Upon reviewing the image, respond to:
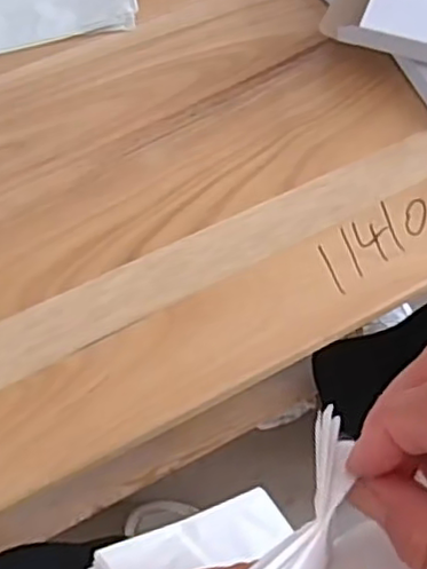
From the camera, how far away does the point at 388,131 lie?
1.692 feet

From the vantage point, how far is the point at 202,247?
484mm

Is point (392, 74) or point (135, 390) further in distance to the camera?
point (392, 74)

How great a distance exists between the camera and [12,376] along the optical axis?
1.496 ft

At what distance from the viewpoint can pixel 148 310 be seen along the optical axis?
466 millimetres

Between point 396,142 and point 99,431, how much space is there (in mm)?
282

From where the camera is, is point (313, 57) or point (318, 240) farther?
point (313, 57)

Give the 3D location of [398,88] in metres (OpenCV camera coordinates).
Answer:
(0.142, -0.149, 0.531)

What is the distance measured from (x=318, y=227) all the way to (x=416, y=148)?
9.8 cm

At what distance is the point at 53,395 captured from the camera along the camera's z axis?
17.53 inches

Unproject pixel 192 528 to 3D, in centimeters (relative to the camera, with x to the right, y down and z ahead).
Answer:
(-0.8, 9.6, 30.5)

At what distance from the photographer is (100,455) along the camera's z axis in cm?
42.9

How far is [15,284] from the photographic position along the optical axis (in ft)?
1.60

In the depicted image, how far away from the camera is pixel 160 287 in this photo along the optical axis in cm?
47.2

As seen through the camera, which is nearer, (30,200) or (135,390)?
(135,390)

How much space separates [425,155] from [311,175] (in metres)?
0.08

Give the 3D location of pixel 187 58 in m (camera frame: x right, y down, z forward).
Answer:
(-0.021, -0.182, 0.564)

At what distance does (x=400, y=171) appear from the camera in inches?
19.55

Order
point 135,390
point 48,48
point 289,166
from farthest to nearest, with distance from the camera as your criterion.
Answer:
1. point 48,48
2. point 289,166
3. point 135,390

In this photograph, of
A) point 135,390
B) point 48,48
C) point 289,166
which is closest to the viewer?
point 135,390

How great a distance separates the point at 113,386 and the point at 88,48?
29.1cm

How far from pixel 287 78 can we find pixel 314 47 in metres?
0.04

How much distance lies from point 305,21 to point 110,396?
1.130 ft
